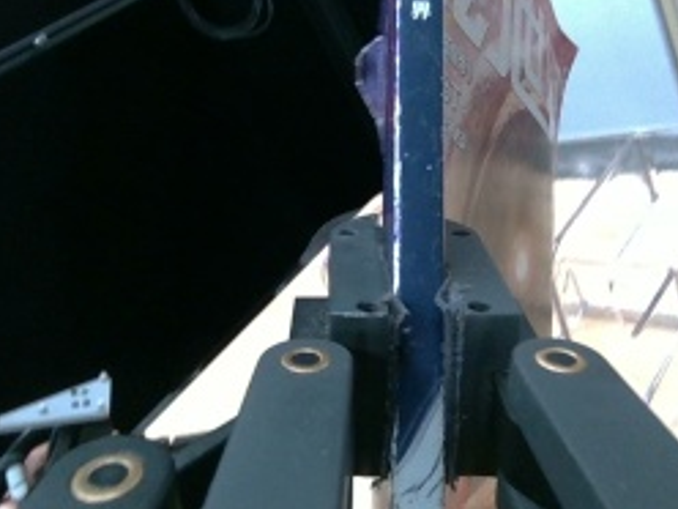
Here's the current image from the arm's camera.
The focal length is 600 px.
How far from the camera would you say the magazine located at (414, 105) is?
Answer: Around 8.7 cm.
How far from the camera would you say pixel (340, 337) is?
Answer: Around 8.0 cm.
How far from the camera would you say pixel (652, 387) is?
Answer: Around 36.6 cm.
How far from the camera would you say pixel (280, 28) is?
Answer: Around 164.3 cm.
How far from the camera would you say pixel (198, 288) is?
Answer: Around 160.4 cm.
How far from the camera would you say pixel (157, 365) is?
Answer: Around 152.4 cm.
